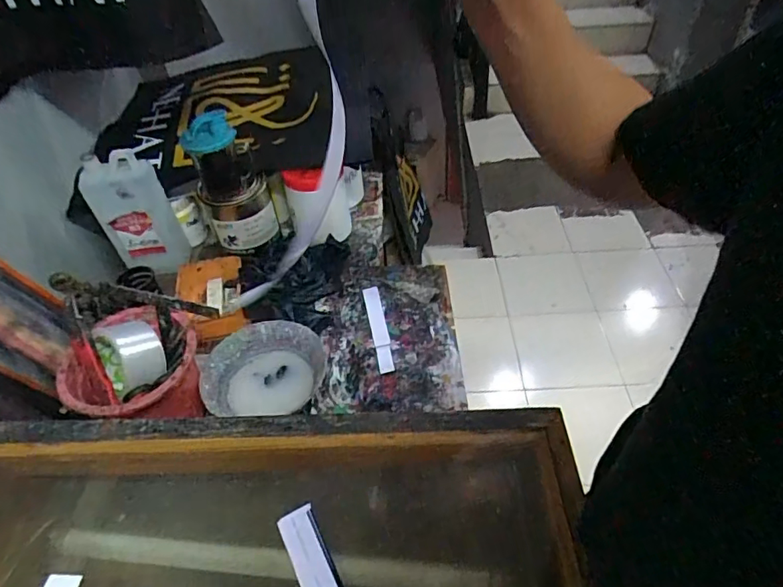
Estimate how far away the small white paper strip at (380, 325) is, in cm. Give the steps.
Opposite edges: (370, 287), (388, 373)
True size: about 13.0 cm
Size in the image = sqrt((388 - 370)^2 + (373 - 287)^2) = 88 px
Focal length: about 510 px
Depth = focal length * true size / size in the image = 510 * 13.0 / 88 = 75.3 cm
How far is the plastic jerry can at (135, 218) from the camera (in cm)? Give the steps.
Opposite edges: (112, 151), (170, 272)
True size: about 21.6 cm
Size in the image = sqrt((170 - 112)^2 + (272 - 151)^2) = 134 px
Depth = focal length * true size / size in the image = 510 * 21.6 / 134 = 82.2 cm
